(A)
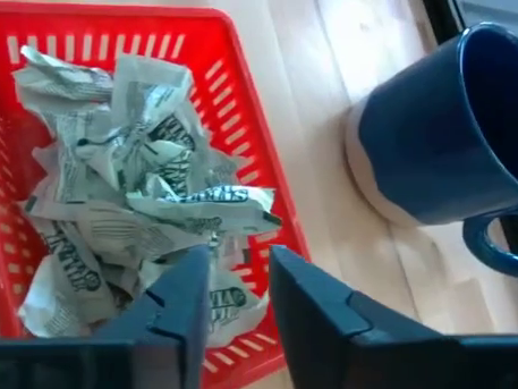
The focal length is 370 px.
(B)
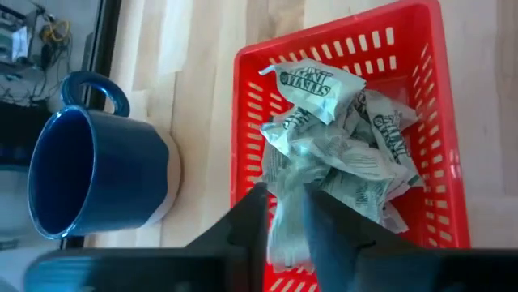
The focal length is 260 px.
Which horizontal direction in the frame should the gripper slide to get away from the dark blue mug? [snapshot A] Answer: left
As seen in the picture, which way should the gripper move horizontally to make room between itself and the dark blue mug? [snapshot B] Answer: right
